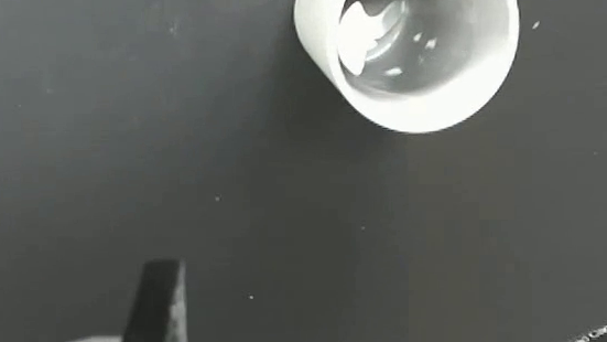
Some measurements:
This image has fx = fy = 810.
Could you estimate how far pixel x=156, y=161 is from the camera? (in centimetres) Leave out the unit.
47.8
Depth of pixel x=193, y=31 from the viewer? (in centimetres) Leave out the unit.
46.2
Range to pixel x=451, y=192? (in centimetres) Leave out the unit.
52.0
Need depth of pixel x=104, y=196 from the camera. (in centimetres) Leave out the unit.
47.8
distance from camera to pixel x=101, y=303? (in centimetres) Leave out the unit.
49.6
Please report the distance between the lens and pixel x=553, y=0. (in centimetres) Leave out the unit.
49.8
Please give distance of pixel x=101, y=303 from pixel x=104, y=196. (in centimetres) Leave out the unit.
7.0
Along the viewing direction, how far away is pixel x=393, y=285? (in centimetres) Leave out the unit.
53.0
